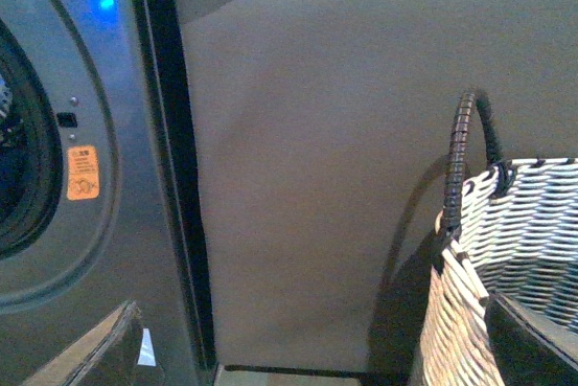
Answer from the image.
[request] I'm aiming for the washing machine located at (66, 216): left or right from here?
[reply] Left, that's it.
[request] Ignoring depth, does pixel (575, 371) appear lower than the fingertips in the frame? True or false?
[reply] True.
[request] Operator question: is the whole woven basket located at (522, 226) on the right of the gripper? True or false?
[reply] True
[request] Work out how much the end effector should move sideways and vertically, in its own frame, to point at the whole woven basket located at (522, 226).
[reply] Shift 9.2 inches right and 5.6 inches down.
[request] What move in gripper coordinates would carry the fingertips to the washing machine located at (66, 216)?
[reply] It's 8.2 inches left, 5.4 inches down and 10.7 inches forward in the gripper's frame.
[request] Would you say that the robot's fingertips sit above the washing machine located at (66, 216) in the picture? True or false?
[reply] False.
